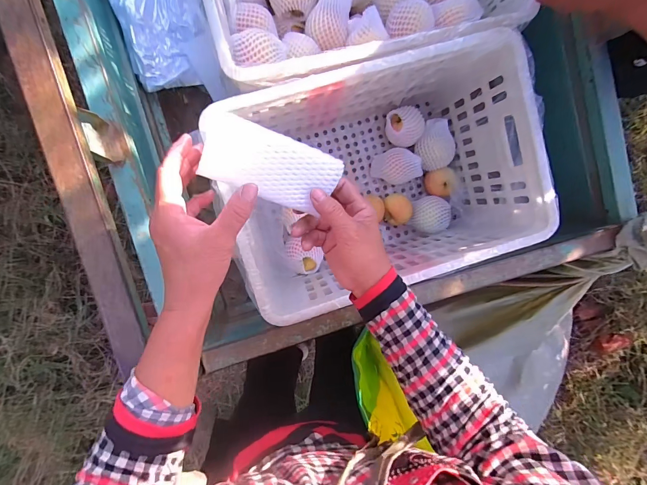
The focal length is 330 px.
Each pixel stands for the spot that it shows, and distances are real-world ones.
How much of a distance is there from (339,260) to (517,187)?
0.462 metres

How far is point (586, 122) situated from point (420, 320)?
1.857 feet

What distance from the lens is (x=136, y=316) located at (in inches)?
15.48

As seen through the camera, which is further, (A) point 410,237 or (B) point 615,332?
(B) point 615,332

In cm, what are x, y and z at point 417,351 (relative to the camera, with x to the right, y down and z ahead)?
(9.9, 11.5, 35.1)

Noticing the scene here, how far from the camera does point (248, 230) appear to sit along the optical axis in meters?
0.511

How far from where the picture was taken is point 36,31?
13.98 inches

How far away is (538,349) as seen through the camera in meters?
1.047

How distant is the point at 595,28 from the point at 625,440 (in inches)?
62.36

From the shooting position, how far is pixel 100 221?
1.235ft

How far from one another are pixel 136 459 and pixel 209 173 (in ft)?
0.828

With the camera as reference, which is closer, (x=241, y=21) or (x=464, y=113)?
(x=241, y=21)

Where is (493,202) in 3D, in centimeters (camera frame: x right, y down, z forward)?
(36.7, -8.7, 72.2)

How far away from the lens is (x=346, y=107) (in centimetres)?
68.4

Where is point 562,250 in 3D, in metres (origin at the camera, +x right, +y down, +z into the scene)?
(0.418, 0.014, 0.583)

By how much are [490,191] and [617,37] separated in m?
0.320

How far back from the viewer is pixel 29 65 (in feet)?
1.172

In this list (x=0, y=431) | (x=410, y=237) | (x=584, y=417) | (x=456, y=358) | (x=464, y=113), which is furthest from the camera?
(x=584, y=417)

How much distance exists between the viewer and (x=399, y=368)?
1.208 ft

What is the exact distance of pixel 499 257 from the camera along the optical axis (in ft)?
1.898

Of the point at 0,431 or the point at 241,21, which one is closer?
the point at 241,21

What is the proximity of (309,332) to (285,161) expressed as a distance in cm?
32.1

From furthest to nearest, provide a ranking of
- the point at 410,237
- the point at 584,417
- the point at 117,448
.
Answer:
the point at 584,417, the point at 410,237, the point at 117,448
